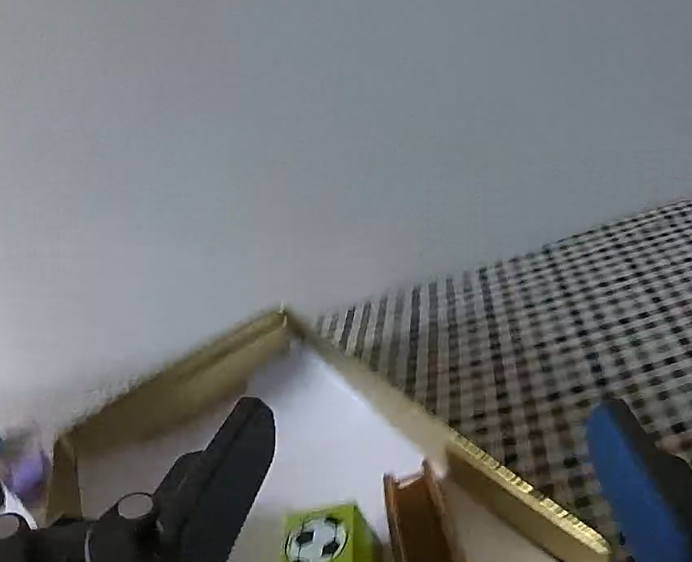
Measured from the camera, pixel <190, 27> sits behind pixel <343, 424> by 3.2 inches.
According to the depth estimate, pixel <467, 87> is 15.2 inches from the camera.
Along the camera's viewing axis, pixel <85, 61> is 15.1 inches out.
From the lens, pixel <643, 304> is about 12.2 inches away.
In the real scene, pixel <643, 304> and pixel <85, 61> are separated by 19.3 inches, point to point.
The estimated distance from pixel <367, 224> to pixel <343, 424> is 7.8 inches.
